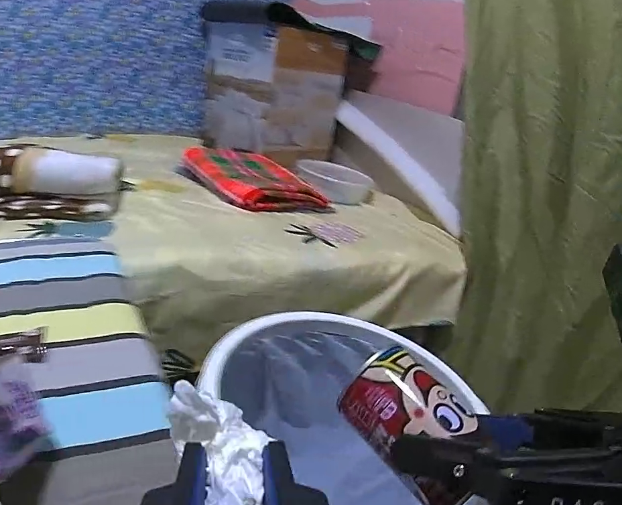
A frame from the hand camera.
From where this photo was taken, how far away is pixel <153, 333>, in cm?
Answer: It's roughly 58.2 cm from the lens.
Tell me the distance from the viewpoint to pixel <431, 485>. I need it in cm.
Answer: Close to 16.8 cm.
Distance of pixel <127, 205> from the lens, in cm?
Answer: Roughly 76.0 cm from the viewpoint.
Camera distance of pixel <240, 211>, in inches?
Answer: 33.8 in from the camera.
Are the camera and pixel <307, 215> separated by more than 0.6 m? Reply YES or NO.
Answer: YES
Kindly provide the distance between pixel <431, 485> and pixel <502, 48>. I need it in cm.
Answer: Somewhere around 110.6 cm.
